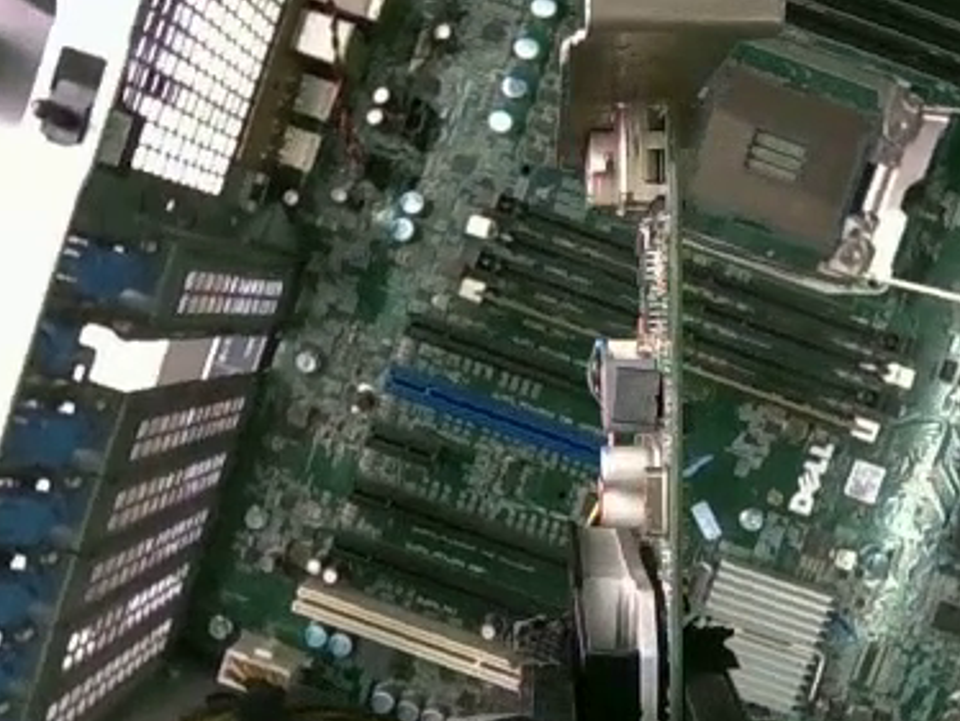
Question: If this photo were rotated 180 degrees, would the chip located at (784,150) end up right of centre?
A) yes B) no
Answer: B

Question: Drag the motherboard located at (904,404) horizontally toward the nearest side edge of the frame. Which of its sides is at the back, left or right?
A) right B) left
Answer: B

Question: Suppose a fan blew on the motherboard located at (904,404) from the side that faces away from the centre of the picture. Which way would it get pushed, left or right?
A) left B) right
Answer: A

